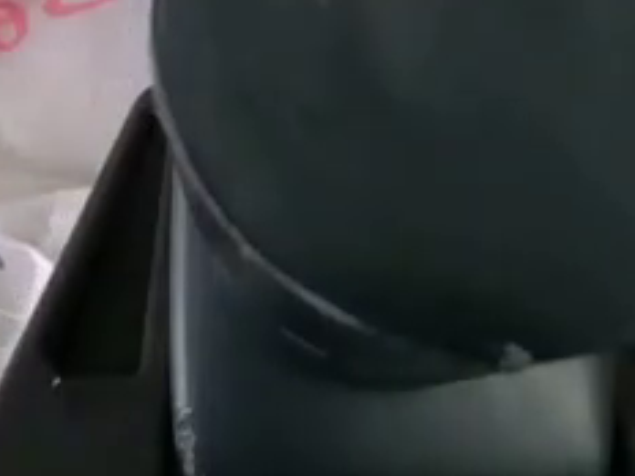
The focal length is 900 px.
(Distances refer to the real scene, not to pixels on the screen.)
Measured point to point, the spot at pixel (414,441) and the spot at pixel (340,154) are 2.8 cm apart.
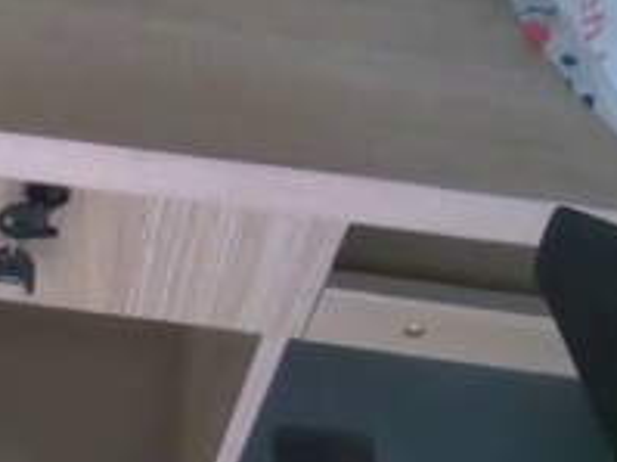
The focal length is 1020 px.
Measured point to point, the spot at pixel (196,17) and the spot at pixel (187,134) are 8.2 cm apart.
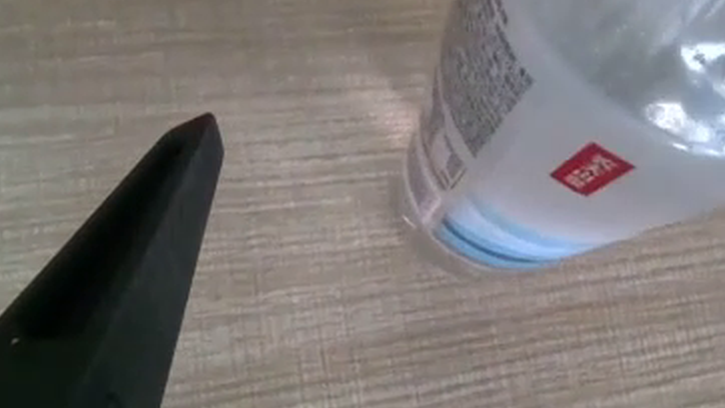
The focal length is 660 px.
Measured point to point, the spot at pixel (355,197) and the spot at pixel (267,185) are 3.2 cm apart.
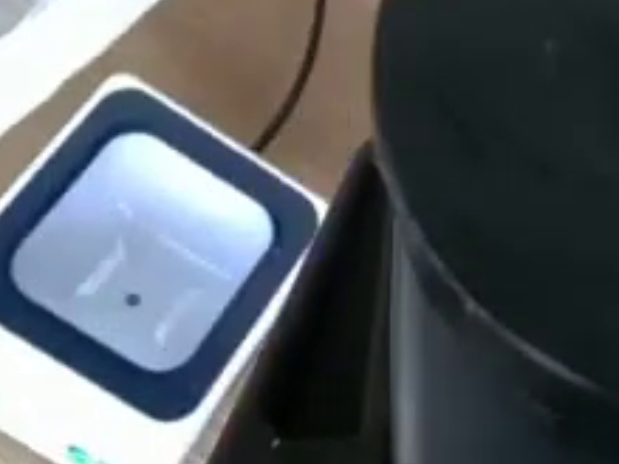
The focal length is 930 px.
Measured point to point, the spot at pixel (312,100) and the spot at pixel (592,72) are 42.6 cm apart.
